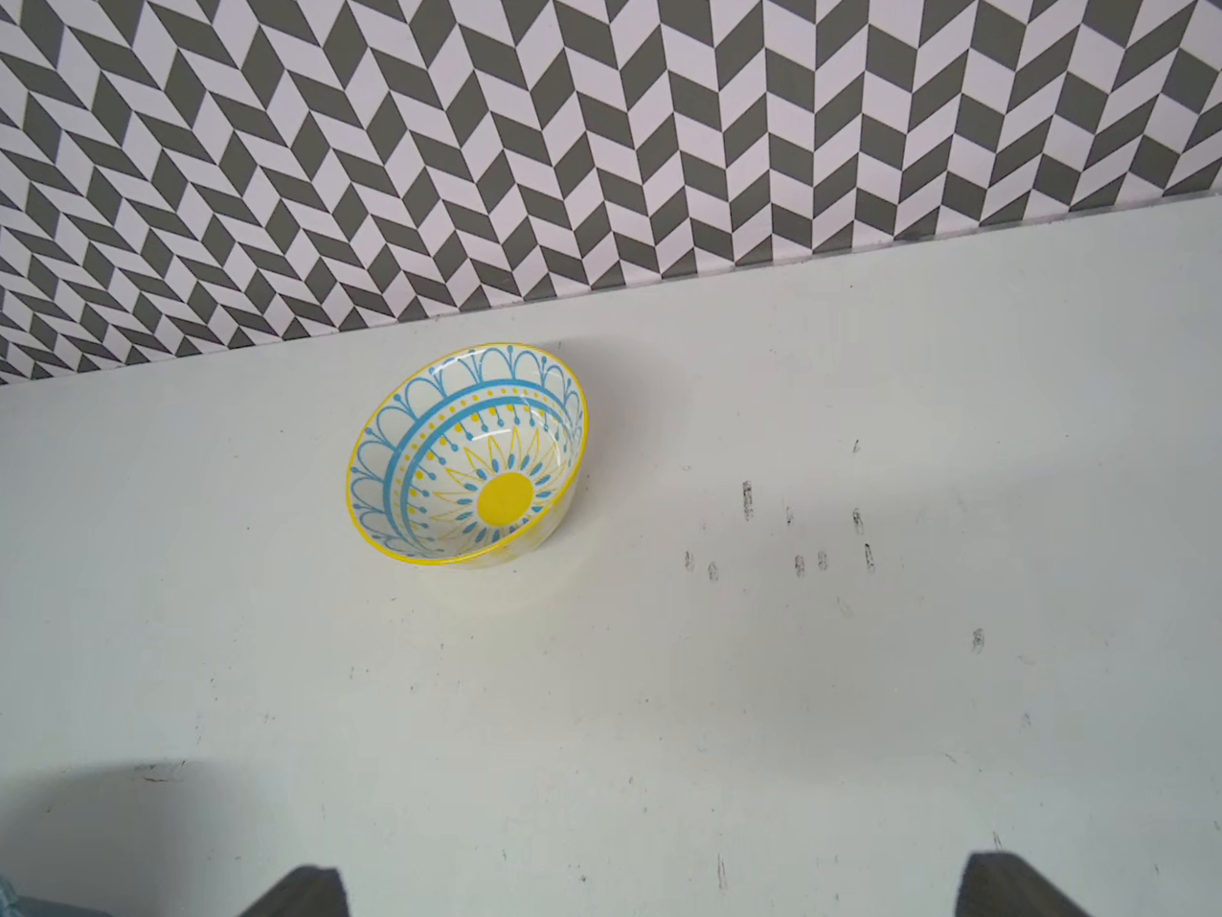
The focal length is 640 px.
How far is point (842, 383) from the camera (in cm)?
34.6
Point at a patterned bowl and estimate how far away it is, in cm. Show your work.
Location: (463, 467)
Edges: (465, 562), (470, 348)
Size in the image = √((470 − 465)² + (562 − 348)²) = 214 px
Real size ≈ 10.7 cm
Distance from the camera = focal length × real size / size in the image = 640 × 10.7 / 214 = 32.0 cm
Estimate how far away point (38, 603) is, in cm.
39.5
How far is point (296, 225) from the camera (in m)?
0.416
